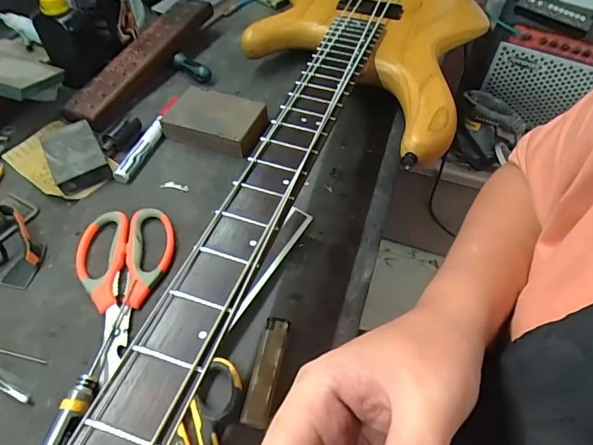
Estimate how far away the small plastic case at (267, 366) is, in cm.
33.1
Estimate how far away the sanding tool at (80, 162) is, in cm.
46.5
